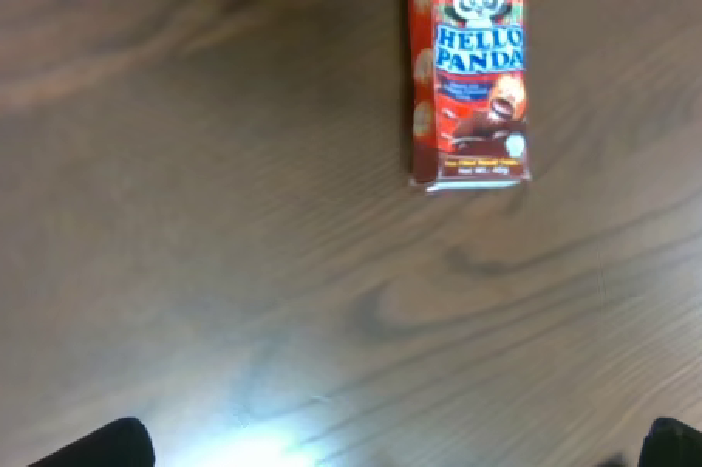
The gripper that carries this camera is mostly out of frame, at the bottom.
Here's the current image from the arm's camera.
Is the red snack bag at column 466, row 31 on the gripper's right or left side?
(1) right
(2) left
1
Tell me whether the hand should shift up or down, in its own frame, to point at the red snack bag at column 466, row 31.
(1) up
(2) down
1
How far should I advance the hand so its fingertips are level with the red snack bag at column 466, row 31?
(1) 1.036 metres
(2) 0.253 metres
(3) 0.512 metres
2
